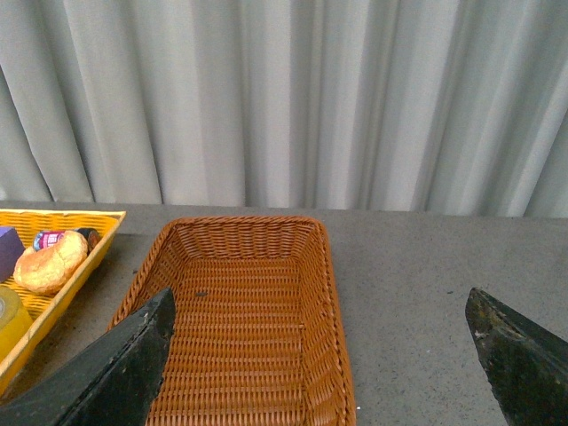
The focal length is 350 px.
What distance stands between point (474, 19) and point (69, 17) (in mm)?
632

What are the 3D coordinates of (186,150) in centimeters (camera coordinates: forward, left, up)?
(66.7, 18.5, 12.6)

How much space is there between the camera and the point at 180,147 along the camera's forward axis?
667 millimetres

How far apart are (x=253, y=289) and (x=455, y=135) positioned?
480 millimetres

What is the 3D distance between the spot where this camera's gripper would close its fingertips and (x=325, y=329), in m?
0.302

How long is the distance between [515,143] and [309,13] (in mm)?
446

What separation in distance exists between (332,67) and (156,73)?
30.4 cm

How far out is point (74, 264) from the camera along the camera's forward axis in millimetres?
488

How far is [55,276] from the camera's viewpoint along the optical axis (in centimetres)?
47.3

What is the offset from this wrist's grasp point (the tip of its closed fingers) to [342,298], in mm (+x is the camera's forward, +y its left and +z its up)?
(395, -73, -92)

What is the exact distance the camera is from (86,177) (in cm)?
71.8

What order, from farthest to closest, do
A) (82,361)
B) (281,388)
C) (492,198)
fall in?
(492,198) → (281,388) → (82,361)

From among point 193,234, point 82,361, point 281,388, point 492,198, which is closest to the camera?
point 82,361

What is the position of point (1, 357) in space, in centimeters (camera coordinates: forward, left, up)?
(36.6, 29.6, -14.6)

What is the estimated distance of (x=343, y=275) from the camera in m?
0.541

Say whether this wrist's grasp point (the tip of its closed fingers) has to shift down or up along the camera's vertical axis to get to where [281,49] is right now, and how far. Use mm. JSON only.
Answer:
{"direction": "up", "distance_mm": 297}

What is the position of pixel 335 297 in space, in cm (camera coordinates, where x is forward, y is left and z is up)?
(40.9, -5.9, -9.3)

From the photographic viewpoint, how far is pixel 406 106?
62.8 cm

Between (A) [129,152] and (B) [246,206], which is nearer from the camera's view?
(A) [129,152]

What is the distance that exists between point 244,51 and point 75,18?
25.7cm

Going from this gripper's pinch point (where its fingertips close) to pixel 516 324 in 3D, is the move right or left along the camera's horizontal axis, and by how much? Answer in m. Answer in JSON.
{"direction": "right", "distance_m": 0.046}

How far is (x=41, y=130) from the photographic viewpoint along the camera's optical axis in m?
0.629

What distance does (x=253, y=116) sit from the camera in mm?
653

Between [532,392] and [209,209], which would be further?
[209,209]

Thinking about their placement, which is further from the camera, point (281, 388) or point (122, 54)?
point (122, 54)

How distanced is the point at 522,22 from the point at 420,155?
0.808 ft

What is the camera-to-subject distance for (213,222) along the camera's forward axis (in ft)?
1.781
